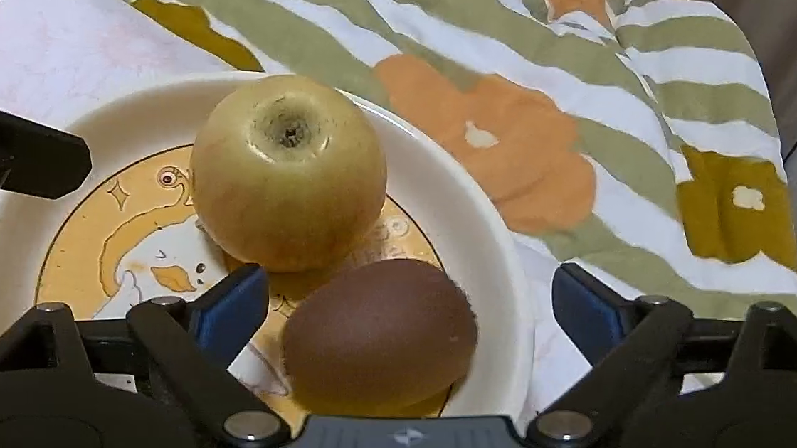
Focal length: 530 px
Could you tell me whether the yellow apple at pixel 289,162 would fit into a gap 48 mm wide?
No.
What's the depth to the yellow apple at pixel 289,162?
Estimated at 16.9 cm.
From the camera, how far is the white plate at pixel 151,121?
I'd say 21.6 cm.
